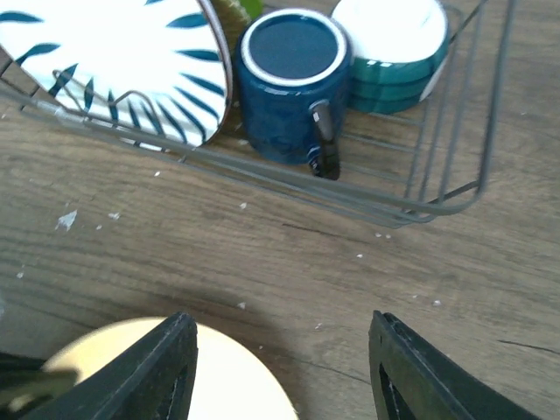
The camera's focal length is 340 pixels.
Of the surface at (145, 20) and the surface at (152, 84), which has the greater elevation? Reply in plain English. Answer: The surface at (145, 20) is higher.
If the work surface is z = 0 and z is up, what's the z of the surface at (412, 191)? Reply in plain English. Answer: Its height is 0.0 centimetres.
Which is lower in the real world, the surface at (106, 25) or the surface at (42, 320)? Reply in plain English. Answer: It's the surface at (42, 320).
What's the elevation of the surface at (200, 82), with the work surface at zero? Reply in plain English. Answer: It's 8.9 centimetres up.
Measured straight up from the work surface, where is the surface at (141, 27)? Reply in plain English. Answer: It's 11.7 centimetres up.
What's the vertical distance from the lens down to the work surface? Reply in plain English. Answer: The camera is at 28.4 centimetres.
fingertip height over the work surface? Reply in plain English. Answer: I'd estimate 18.3 centimetres.
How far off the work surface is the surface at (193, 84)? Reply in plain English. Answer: It's 8.6 centimetres up.
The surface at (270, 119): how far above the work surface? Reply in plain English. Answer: It's 8.2 centimetres up.
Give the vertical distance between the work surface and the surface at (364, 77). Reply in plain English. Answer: Its height is 6.1 centimetres.
